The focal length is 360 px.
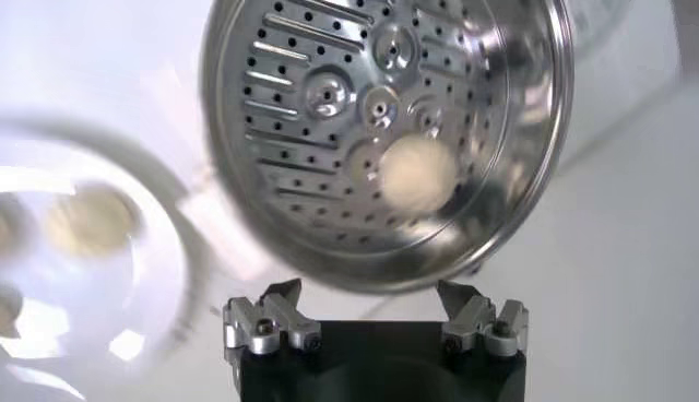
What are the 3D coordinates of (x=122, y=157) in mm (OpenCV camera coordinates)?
(-259, -50, 398)

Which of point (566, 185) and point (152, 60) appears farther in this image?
point (566, 185)

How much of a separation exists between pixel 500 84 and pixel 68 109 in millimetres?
454

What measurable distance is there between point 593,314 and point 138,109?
83.9 cm

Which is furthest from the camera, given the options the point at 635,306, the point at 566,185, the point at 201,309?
the point at 635,306

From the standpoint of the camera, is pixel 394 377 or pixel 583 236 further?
pixel 583 236

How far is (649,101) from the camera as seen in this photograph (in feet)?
2.124

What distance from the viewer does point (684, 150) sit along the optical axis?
70.1cm

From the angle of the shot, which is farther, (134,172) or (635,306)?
(635,306)

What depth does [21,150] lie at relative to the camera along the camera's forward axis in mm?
370

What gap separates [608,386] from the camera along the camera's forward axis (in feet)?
2.467

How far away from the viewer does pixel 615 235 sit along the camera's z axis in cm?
68.2

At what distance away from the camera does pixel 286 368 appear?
136 mm

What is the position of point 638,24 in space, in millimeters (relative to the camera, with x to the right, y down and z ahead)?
(491, -306, 611)

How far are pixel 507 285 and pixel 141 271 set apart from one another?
55.7 cm

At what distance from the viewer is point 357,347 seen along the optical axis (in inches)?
5.84

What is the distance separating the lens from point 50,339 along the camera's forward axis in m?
0.404

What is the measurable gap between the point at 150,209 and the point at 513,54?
16.67 inches

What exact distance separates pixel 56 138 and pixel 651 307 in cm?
105.6

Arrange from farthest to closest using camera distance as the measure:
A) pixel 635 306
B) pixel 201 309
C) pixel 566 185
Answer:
pixel 635 306 > pixel 566 185 > pixel 201 309

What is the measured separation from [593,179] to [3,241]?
84.7cm

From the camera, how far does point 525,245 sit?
2.020 ft

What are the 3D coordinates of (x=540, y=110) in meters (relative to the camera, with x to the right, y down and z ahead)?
(0.172, -0.085, 0.328)
